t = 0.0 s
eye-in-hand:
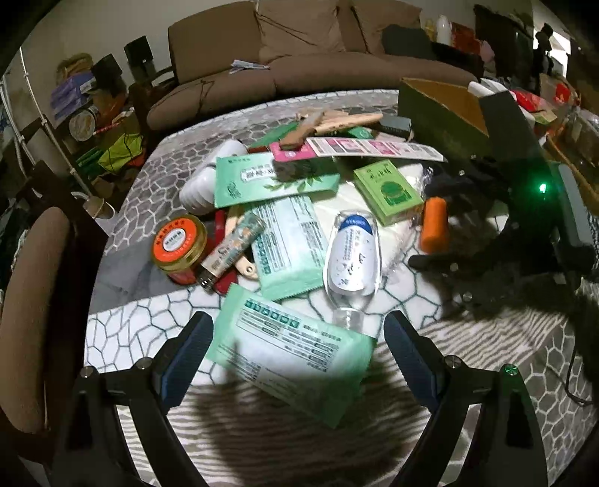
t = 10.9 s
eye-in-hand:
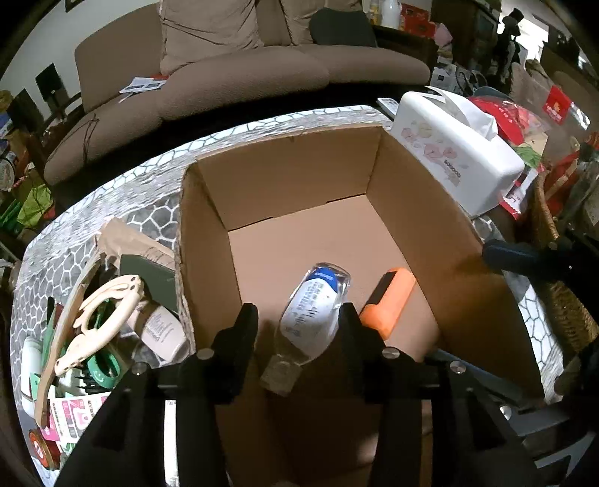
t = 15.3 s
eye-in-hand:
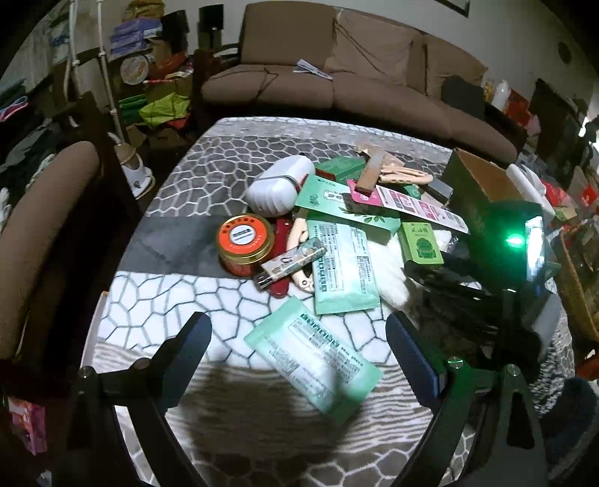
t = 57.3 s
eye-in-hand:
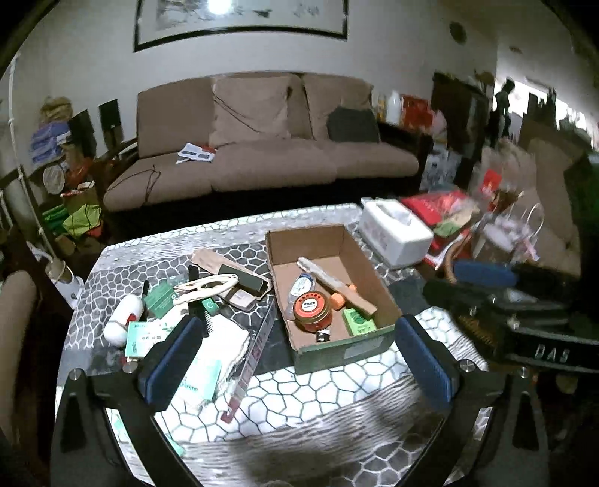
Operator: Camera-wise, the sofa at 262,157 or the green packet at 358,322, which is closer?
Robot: green packet
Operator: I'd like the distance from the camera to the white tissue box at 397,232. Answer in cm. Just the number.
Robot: 46.0
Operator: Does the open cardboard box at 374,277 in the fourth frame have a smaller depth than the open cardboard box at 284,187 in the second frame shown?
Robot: no
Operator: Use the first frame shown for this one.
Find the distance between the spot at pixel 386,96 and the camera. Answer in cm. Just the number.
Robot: 44.7
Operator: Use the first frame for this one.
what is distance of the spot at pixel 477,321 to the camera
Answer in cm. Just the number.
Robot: 15.1
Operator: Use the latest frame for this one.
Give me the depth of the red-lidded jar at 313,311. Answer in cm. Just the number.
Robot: 35.8
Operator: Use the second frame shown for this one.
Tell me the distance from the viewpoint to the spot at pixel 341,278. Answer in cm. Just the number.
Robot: 17.4
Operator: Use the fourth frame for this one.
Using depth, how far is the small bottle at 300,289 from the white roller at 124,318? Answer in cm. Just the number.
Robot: 33.3
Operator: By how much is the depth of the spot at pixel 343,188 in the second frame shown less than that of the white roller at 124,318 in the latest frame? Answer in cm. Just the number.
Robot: 8.2
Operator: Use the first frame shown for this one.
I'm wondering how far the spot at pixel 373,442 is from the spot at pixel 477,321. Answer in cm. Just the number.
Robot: 13.2
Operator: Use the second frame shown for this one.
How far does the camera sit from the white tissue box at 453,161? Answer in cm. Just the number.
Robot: 19.8
